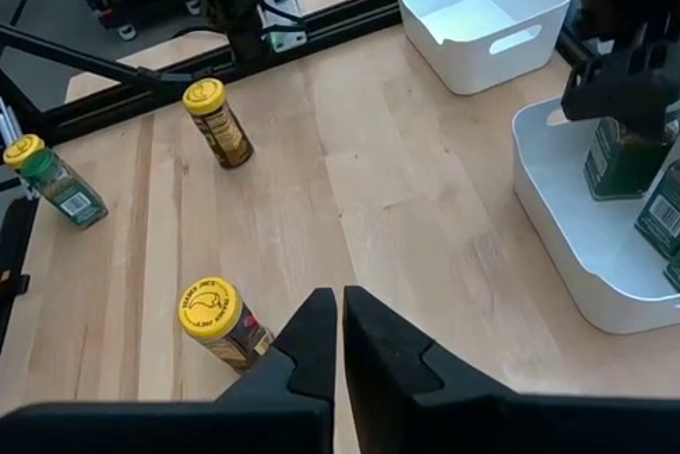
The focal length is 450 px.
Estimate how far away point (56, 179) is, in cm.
53.6
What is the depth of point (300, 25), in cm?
67.1
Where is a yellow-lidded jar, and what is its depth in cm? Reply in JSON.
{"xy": [217, 319], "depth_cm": 34.1}
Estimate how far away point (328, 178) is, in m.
0.53
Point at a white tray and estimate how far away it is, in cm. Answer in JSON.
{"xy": [608, 263], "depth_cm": 37.9}
